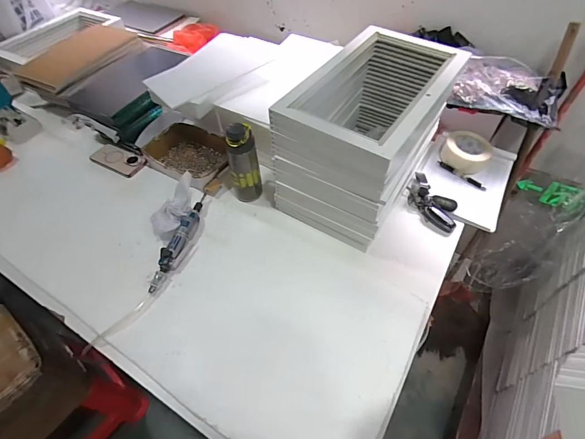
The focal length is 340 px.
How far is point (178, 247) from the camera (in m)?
0.797
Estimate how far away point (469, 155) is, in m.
0.957
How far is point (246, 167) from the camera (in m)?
0.836
